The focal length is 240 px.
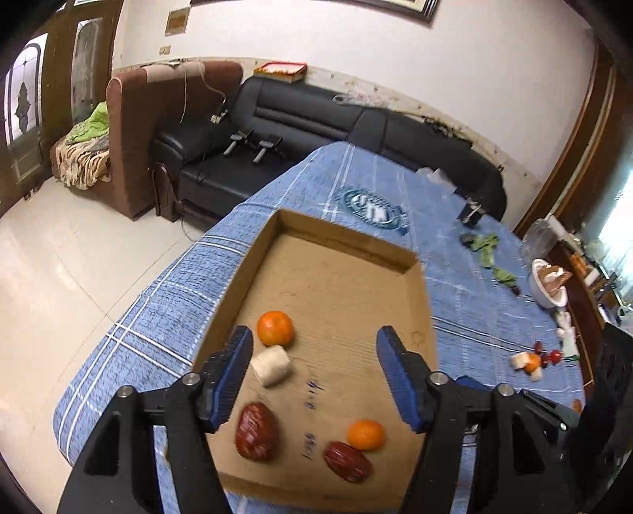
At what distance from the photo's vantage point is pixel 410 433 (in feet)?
0.600

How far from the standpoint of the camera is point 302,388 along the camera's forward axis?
7.66 inches

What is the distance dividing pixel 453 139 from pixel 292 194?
4.339ft

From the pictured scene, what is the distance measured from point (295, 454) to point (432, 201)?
0.620 meters

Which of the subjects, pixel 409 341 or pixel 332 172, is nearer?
pixel 409 341

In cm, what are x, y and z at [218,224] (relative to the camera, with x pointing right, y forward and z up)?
(-13.1, 30.9, 5.6)

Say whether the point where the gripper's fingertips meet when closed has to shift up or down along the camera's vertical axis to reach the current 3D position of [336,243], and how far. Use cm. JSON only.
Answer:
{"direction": "up", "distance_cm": 6.5}

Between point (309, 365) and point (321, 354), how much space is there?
17 millimetres

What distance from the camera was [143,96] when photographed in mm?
760

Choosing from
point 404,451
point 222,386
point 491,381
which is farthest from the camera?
point 491,381

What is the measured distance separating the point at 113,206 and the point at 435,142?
6.829 feet

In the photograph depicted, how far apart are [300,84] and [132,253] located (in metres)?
1.435

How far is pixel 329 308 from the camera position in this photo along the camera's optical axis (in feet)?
0.866

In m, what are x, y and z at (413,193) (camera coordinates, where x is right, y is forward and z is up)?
(0.250, 0.566, 0.184)

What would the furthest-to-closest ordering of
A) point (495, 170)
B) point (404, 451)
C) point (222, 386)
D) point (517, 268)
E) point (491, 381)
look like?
point (495, 170) > point (517, 268) > point (491, 381) > point (404, 451) > point (222, 386)

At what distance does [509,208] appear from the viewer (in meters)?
1.338

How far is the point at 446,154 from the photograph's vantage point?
113.3 cm

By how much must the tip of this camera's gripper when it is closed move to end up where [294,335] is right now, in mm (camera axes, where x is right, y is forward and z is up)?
(-20, 100, -33)

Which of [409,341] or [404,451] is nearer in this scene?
[404,451]

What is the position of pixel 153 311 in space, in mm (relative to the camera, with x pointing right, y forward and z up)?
(-157, 196, -44)

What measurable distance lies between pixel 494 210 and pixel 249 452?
1589 mm

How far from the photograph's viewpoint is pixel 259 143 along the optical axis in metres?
1.178

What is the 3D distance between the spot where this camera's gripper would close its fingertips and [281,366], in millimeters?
73

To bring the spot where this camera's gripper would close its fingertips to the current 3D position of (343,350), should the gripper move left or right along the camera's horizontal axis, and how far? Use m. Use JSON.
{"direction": "right", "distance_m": 0.029}

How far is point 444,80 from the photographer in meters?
1.017

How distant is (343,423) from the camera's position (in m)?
0.180

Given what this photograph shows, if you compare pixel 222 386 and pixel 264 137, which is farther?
pixel 264 137
